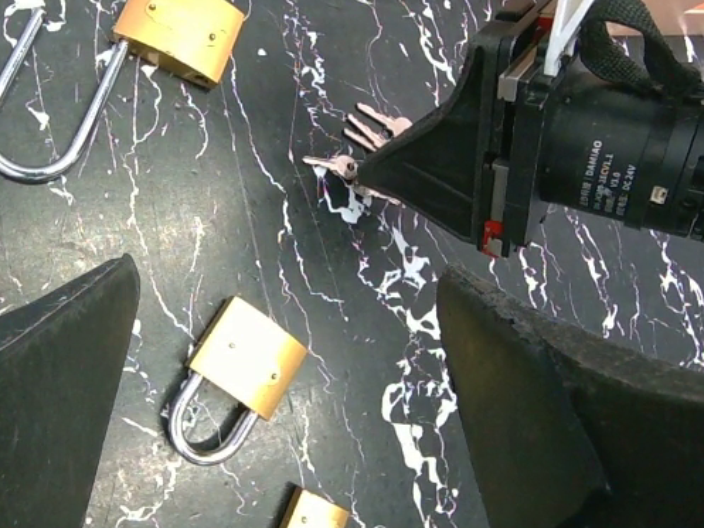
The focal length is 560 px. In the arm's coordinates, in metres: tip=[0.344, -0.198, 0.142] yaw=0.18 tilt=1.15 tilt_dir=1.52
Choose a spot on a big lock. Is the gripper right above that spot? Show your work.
Big lock: pixel (182, 23)
Going straight down, the gripper lands at: (160, 296)
Gap right in the picture ≈ -0.002 m
Gap up in the picture ≈ 0.134 m
Picture right, in the arm's axes = (cos(yaw), sin(yaw)) = (cos(0.18), sin(0.18)) = (0.984, 0.179)
Picture up, in the arm's axes = (-sin(yaw), cos(yaw)) = (-0.179, 0.984)
Move = gap right · picture right + gap up · picture up = -0.002 · (0.984, 0.179) + 0.134 · (-0.179, 0.984) = (-0.026, 0.131) m
Goal = tip + move = (0.344, -0.198) + (-0.026, 0.131) = (0.318, -0.067) m
Length of the move = √((-0.026)² + 0.131²) = 0.134 m
Lined up (within 0.02 m)? 0.134 ≥ 0.02, so no
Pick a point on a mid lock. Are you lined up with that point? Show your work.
Mid lock: pixel (248, 357)
Going straight down, the gripper lands at: (160, 296)
Gap right in the picture ≈ 0.039 m
Gap up in the picture ≈ -0.027 m
Picture right, in the arm's axes = (cos(yaw), sin(yaw)) = (cos(0.18), sin(0.18)) = (0.984, 0.179)
Picture up, in the arm's axes = (-sin(yaw), cos(yaw)) = (-0.179, 0.984)
Move = gap right · picture right + gap up · picture up = 0.039 · (0.984, 0.179) + (-0.027) · (-0.179, 0.984) = (0.043, -0.020) m
Goal = tip + move = (0.344, -0.198) + (0.043, -0.020) = (0.387, -0.218) m
Length of the move = √(0.043² + (-0.020)²) = 0.047 m
Lined up (within 0.02 m)? 0.047 ≥ 0.02, so no
